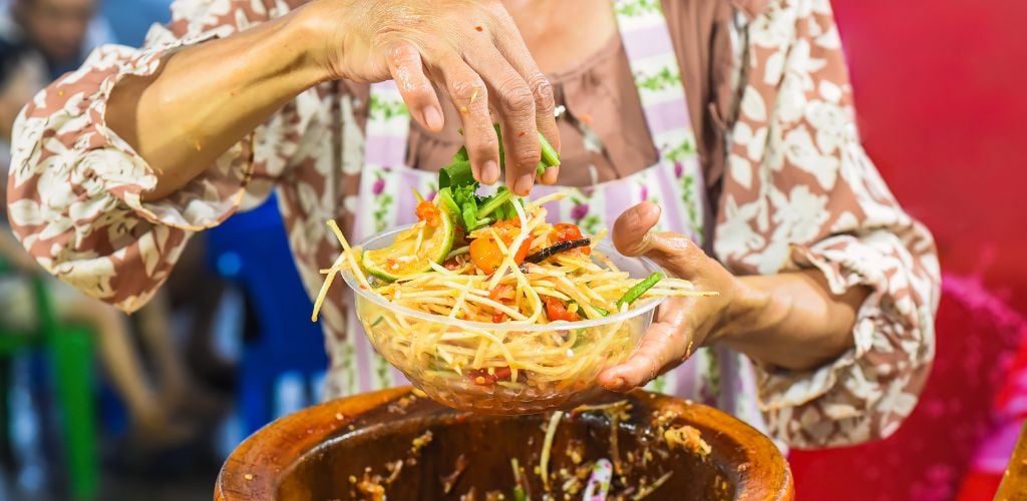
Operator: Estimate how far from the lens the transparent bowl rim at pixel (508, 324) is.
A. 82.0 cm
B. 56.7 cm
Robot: A. 82.0 cm
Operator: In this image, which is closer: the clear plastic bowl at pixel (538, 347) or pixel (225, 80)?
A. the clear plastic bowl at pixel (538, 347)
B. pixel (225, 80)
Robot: A. the clear plastic bowl at pixel (538, 347)
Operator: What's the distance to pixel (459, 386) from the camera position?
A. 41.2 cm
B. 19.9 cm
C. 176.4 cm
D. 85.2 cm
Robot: D. 85.2 cm
